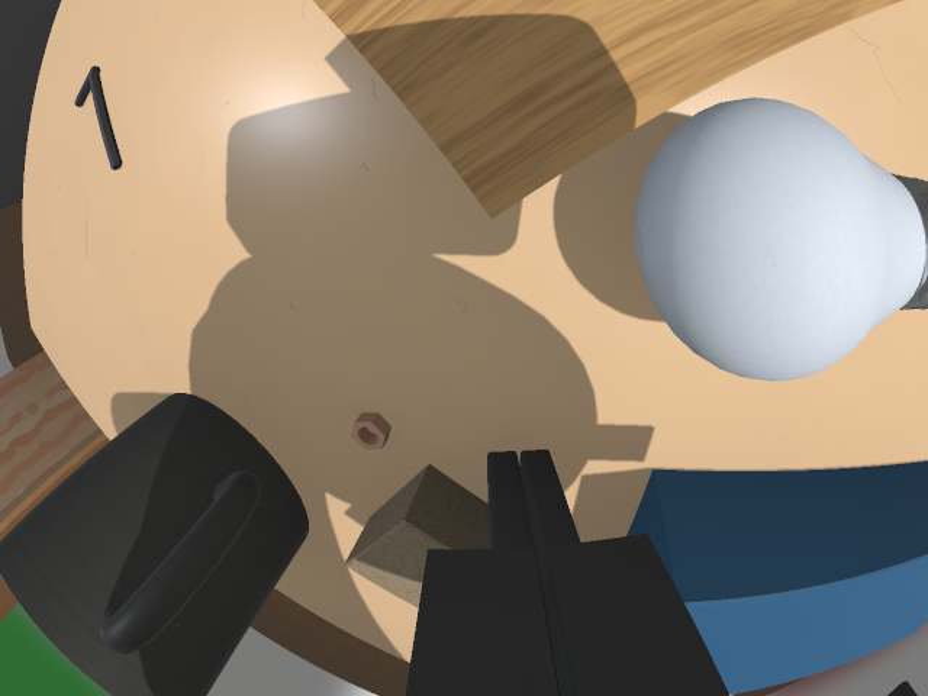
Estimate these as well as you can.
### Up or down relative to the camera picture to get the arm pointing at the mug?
Down.

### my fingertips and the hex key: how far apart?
194 mm.

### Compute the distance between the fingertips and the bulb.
86 mm.

